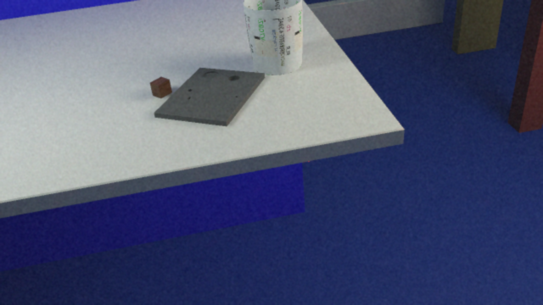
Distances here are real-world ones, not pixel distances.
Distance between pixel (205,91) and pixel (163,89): 3.1 in
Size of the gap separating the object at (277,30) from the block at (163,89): 6.5 in
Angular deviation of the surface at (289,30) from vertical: 2 deg
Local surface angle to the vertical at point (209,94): 90 deg
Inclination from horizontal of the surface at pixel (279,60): 85 deg
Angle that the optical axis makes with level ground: 34 deg
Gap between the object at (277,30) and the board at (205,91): 0.4 in
